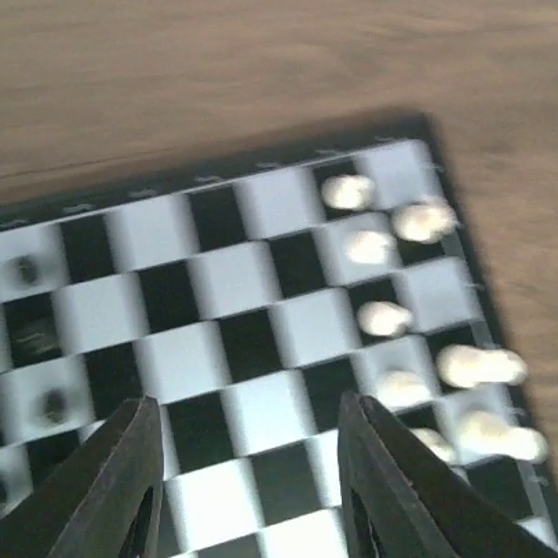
1. Is the board located at x=204, y=288 sitting left or right of the fingertips?
Left
2. Is the small pawn located at x=465, y=365 sitting left or right of the fingertips?
Right
3. Is the whitish pawn located at x=347, y=192 sitting left or right of the fingertips?
Right
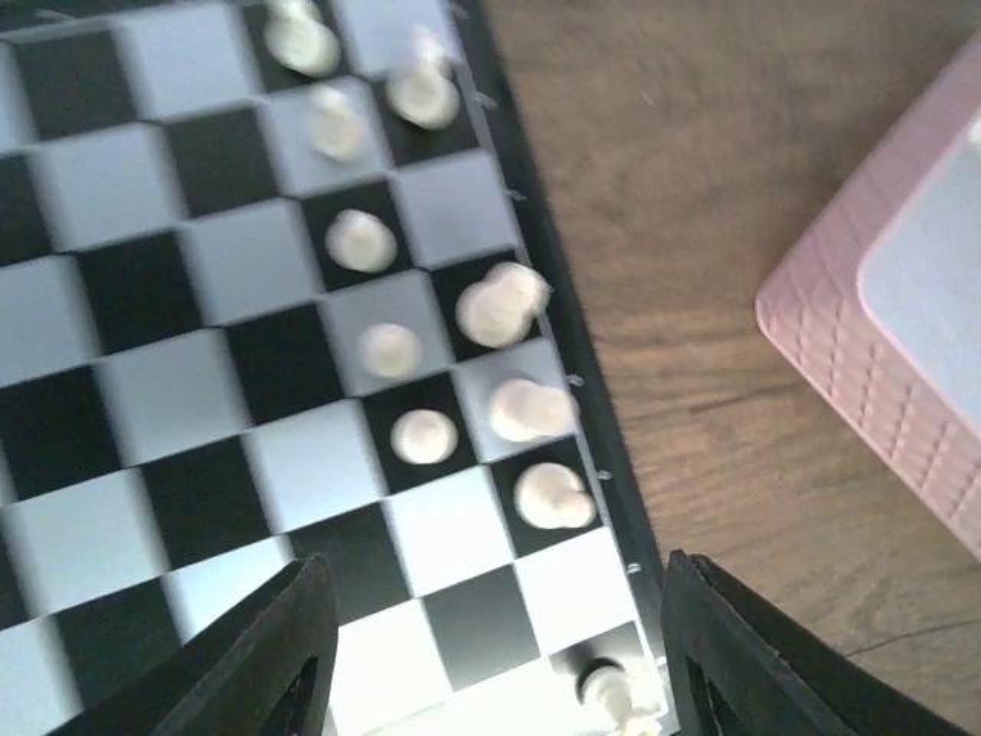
4. Is the whitish pawn located at x=423, y=436 sitting left or right of the fingertips?
Left
5. Is the pink tray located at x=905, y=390 sitting left or right of the fingertips?
Right
6. Is the board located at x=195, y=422 sitting left or right of the fingertips?
Left
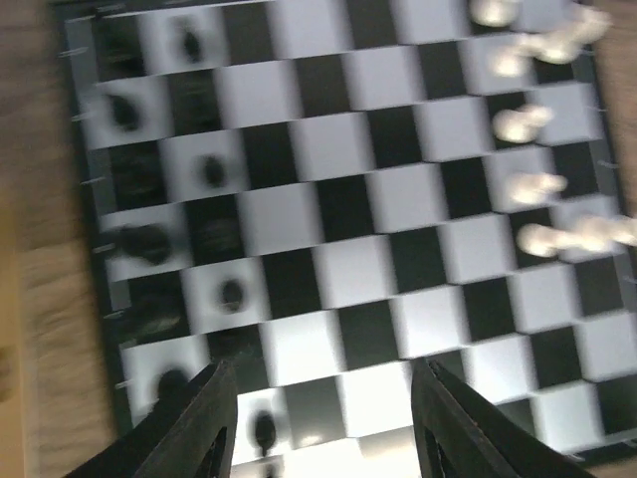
7. Is the white pawn located at x=521, y=124 sitting left or right of the fingertips?
Right
8. Is the tan tray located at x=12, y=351 sitting left or right of the fingertips?
Left
9. Is the small pawn located at x=528, y=188 sitting left or right of the fingertips?
Right
